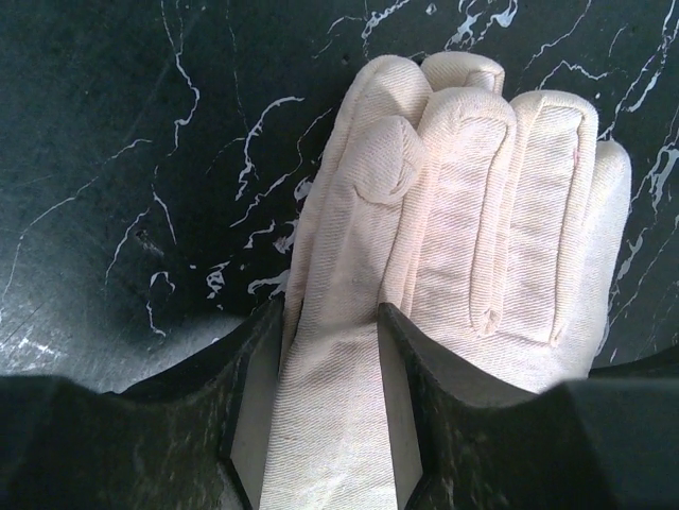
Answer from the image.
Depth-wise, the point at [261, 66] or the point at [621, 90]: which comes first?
The point at [261, 66]
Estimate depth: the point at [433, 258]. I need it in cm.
14.4 cm
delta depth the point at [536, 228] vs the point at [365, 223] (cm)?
2.3 cm
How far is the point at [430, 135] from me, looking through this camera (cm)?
13.1 cm
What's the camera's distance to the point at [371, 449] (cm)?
14.9 cm
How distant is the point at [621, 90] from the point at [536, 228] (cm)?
11.3 cm
